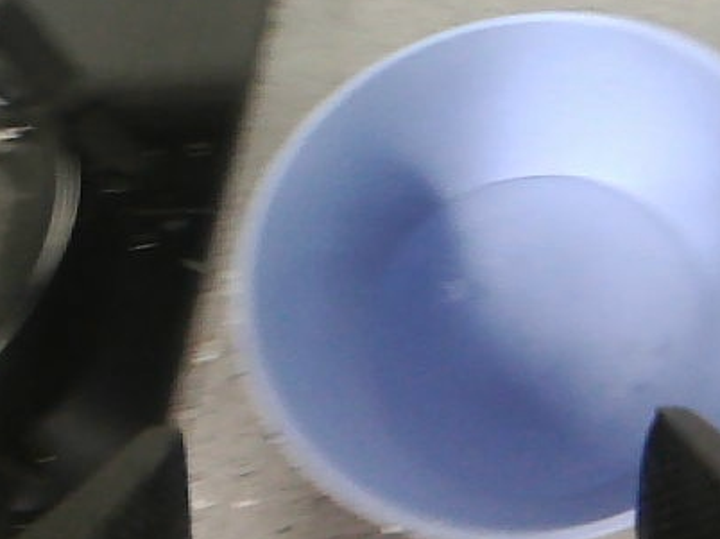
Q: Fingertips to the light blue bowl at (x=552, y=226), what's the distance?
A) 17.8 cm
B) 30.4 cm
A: A
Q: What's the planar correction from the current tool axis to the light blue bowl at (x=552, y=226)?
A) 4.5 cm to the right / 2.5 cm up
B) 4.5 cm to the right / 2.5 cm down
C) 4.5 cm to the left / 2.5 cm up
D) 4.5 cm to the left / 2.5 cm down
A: B
